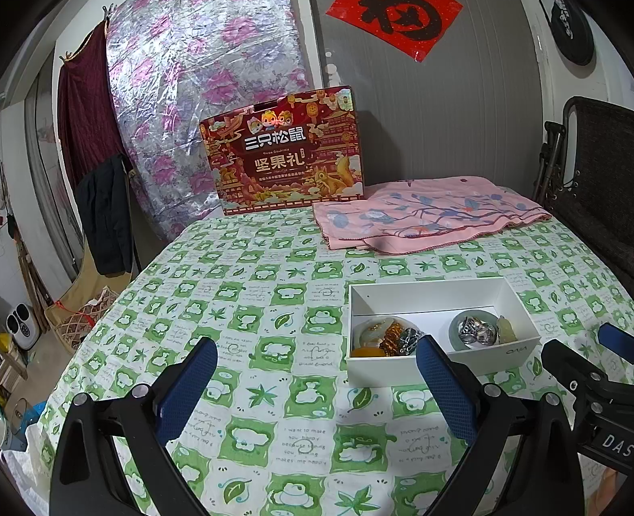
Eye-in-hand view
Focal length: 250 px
The segment joining the red gift carton located at [284, 156] and the folded pink cloth located at [425, 216] has a length of 34.8 cm.
In this image, the depth of the white open box located at [494, 357] is roughly 16.1 cm.
Going straight from the white open box located at [494, 357] to pixel [261, 458] covers 21.2 cm.
